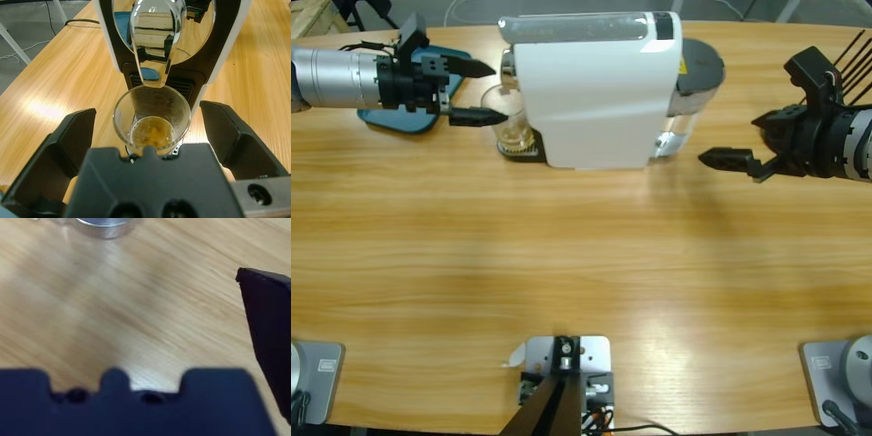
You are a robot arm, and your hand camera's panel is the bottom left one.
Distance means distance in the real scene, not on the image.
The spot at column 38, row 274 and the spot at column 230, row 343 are 6.0 in apart.
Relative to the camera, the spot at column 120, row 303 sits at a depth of 9.3 in.
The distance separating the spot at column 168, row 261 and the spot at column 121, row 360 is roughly 3.3 in.
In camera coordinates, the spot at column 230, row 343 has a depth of 9.6 in.
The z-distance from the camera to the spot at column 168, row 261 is 9.5 in.
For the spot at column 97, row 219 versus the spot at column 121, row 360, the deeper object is the spot at column 121, row 360.
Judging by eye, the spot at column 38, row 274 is 9.0 in from the camera.
